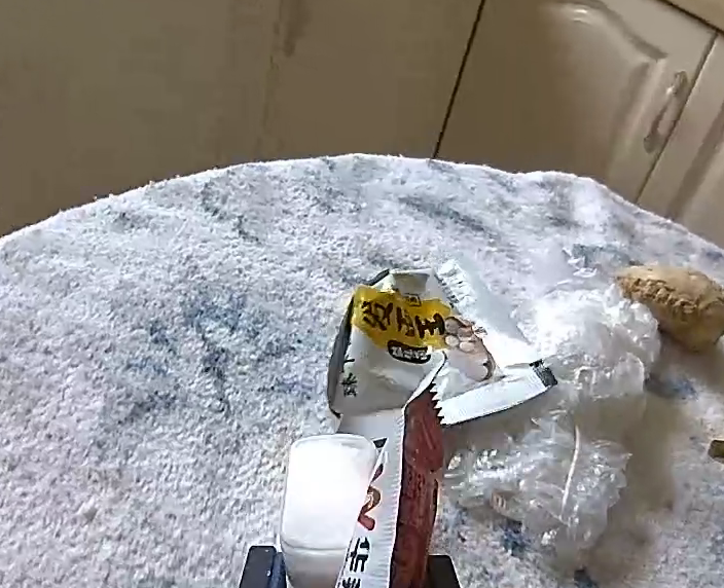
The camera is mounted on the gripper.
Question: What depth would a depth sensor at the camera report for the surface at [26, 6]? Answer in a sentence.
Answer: In camera coordinates, the surface at [26, 6] has a depth of 55.5 centimeters.

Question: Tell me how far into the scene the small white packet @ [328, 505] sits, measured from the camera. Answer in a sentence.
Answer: In camera coordinates, the small white packet @ [328, 505] has a depth of 11.5 centimeters.

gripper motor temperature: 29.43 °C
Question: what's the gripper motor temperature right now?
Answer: 29.43 °C

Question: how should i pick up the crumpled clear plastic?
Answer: pinch it gently and lift slowly

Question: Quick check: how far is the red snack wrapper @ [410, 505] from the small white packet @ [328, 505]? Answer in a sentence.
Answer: The straight-line distance between the red snack wrapper @ [410, 505] and the small white packet @ [328, 505] is 1.9 centimeters.

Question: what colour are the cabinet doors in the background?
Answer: beige

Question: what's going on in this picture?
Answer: a gripper is at a cloth-covered surface with some food wrappers, a white object, crumpled clear plastic and a lumpy brown thing on it, with cabinets behind.

